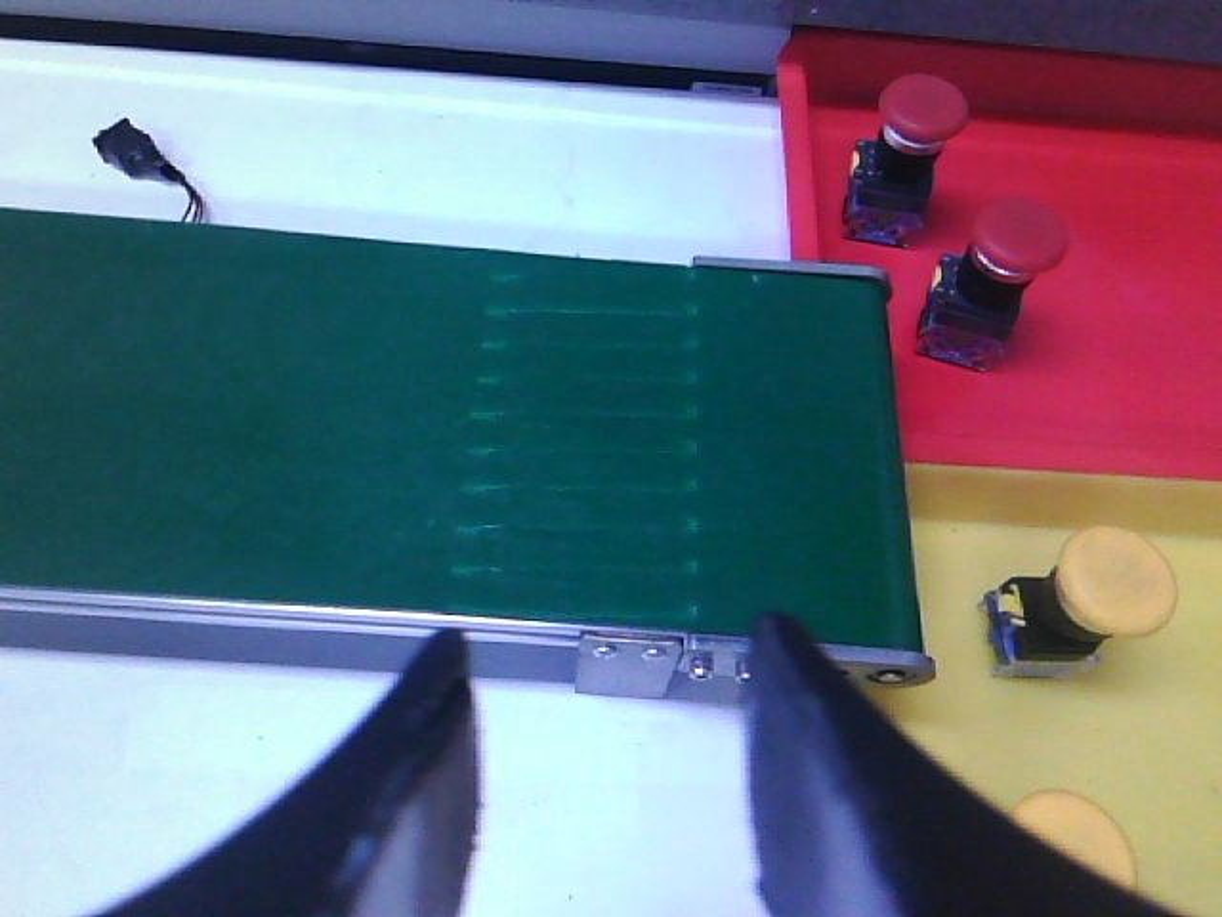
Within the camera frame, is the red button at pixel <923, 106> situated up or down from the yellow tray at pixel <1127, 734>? up
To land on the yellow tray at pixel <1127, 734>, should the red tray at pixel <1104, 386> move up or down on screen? down
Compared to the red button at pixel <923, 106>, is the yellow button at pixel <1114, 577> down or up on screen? down
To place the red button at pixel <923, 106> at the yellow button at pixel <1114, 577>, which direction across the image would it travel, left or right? right
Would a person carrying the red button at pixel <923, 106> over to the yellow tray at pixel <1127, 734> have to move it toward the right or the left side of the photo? right
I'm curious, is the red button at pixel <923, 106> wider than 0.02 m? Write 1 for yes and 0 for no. 1
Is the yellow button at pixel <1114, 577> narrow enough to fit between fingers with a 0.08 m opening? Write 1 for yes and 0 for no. 1
